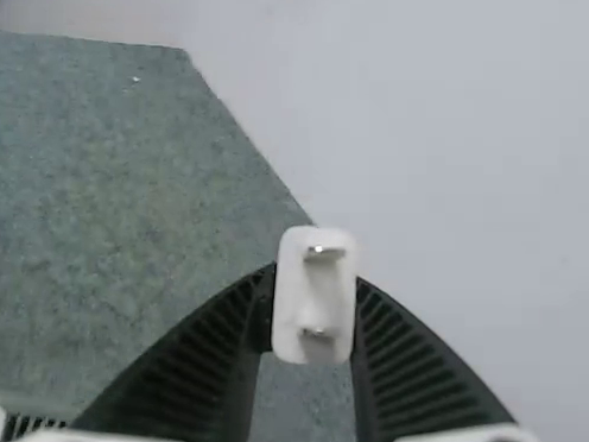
**Question:** Please tell me how long the white plug is.
[A] 3.0 cm [B] 4.5 cm
**Answer:** [A]

**Question:** How wide is the white plug, for grasping purposes?
**Answer:** 1.8 cm.

**Question:** The white plug is how far from the camera?
[A] 7.1 cm [B] 12.1 cm
**Answer:** [B]

